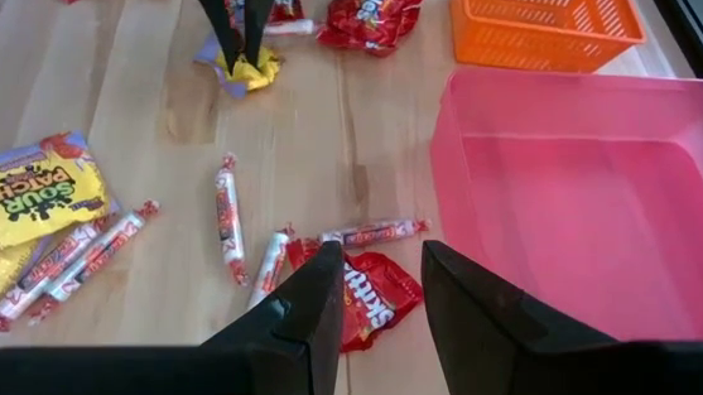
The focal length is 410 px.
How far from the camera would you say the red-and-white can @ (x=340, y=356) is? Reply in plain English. There isn't a red-and-white can in this view.
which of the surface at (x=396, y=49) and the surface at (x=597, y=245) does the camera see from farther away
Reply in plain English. Checking the surface at (x=396, y=49) against the surface at (x=597, y=245), the farther from the camera turns out to be the surface at (x=396, y=49).
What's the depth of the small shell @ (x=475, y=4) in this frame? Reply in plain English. No small shell in view, so I can't say.
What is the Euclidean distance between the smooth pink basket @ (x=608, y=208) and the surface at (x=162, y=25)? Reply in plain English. The segment joining the smooth pink basket @ (x=608, y=208) and the surface at (x=162, y=25) has a length of 39.3 cm.
